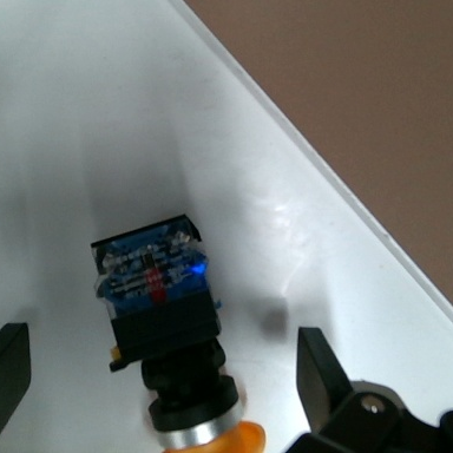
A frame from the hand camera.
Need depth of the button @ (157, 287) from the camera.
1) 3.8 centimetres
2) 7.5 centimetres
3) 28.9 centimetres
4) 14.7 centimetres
4

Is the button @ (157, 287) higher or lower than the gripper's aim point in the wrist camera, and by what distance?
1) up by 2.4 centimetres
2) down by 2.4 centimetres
1

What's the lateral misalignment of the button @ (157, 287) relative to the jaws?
left by 0.2 centimetres

